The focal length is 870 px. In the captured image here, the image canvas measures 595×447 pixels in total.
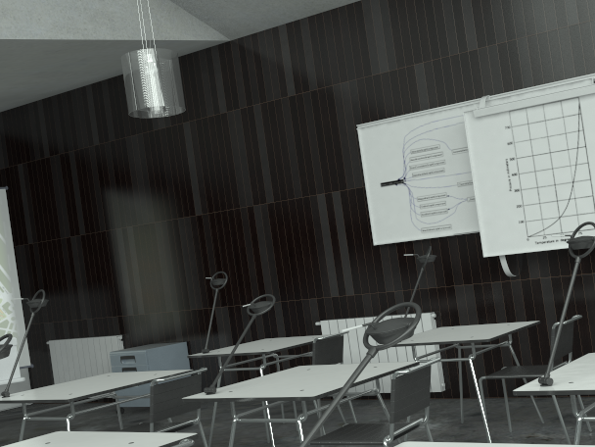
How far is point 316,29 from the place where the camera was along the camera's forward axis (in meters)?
7.39

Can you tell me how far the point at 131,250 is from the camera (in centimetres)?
869

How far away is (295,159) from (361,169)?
2.22 feet

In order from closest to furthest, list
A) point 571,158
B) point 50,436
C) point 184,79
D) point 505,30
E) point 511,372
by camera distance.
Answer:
point 50,436 → point 511,372 → point 571,158 → point 505,30 → point 184,79

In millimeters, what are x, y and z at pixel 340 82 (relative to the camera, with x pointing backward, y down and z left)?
(-7254, -1164, -355)

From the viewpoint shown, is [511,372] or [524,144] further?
[524,144]

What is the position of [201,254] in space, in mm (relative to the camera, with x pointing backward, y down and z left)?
(-8164, 291, 901)

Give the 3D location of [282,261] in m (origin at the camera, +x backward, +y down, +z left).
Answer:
(-7.62, 0.33, 0.13)

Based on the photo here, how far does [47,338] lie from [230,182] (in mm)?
3075

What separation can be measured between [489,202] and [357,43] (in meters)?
1.83

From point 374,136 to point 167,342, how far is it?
9.88 ft

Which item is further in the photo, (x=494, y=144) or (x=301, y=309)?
(x=301, y=309)

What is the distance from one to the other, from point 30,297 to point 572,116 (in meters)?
6.26

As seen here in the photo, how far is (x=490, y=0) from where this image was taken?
256 inches

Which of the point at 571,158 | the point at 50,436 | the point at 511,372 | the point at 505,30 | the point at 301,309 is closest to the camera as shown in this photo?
the point at 50,436

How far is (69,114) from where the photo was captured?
915 centimetres

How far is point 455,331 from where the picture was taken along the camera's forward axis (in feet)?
17.5

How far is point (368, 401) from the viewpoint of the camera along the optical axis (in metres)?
7.10

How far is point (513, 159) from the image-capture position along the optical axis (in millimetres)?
6154

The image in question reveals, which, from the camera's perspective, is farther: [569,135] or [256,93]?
[256,93]

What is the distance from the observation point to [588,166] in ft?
19.2

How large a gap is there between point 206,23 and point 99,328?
3375mm

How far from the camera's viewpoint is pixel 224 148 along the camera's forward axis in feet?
26.1
